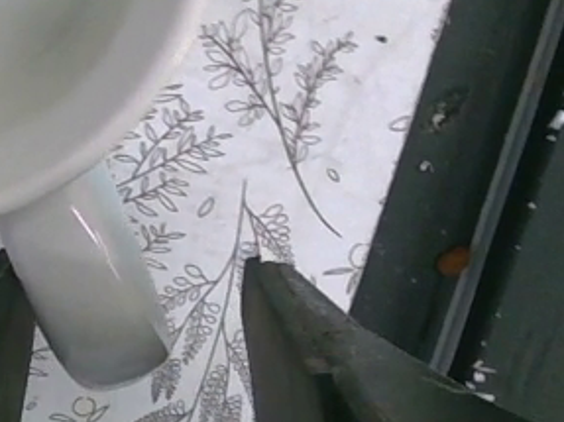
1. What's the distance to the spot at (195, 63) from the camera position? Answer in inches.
I'd estimate 8.1in.
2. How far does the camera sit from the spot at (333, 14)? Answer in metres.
Close to 0.210m.
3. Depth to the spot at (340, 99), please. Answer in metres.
Roughly 0.216m from the viewpoint.
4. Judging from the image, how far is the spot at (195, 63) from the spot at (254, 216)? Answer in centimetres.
I get 4.2cm.
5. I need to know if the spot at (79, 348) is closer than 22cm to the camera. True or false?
true
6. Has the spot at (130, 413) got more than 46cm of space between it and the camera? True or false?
false
